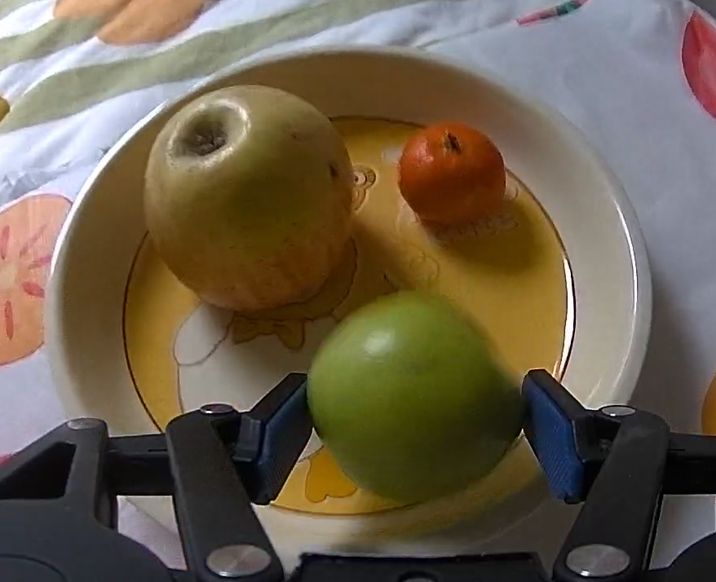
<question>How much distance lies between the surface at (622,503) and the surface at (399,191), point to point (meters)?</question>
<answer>0.176 m</answer>
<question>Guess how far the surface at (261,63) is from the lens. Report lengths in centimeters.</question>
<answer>23.8 cm</answer>
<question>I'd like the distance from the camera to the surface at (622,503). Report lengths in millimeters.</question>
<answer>73 mm</answer>
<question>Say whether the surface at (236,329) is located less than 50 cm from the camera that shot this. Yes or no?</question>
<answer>yes</answer>
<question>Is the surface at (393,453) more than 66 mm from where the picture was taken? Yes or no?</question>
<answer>yes</answer>
